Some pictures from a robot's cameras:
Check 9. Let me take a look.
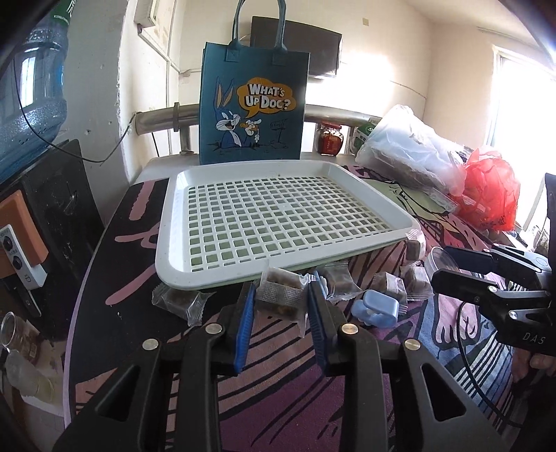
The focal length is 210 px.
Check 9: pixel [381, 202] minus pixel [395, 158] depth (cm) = -16.1
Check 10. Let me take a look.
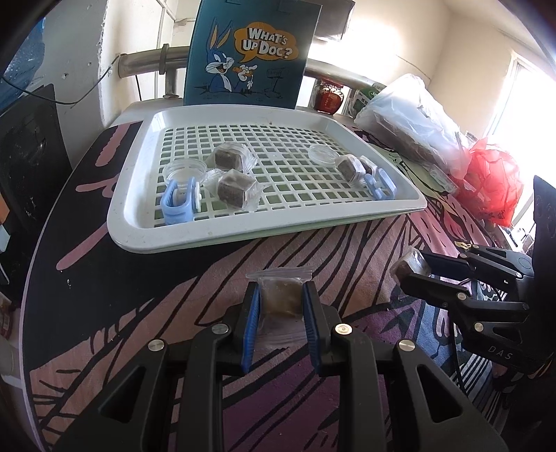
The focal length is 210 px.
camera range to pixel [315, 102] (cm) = 51.3
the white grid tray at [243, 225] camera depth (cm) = 12.2
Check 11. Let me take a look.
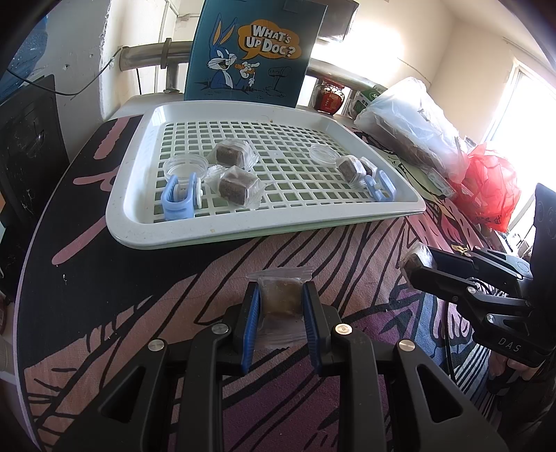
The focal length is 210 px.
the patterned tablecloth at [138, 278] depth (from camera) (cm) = 11.5
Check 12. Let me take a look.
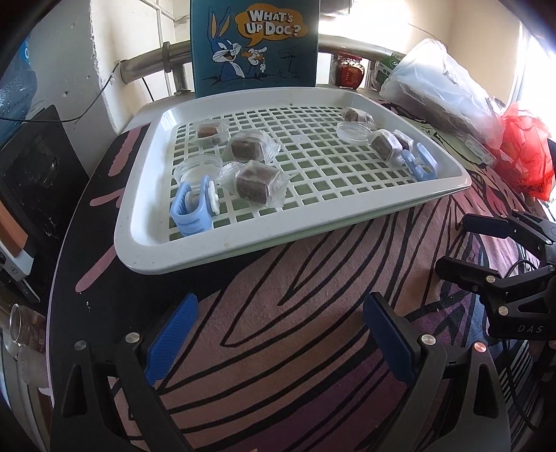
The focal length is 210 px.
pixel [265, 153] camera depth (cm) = 16.8
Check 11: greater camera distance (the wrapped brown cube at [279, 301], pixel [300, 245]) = pixel [300, 245]
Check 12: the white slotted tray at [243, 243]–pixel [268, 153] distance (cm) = 10.6
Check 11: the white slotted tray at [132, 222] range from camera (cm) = 10.0
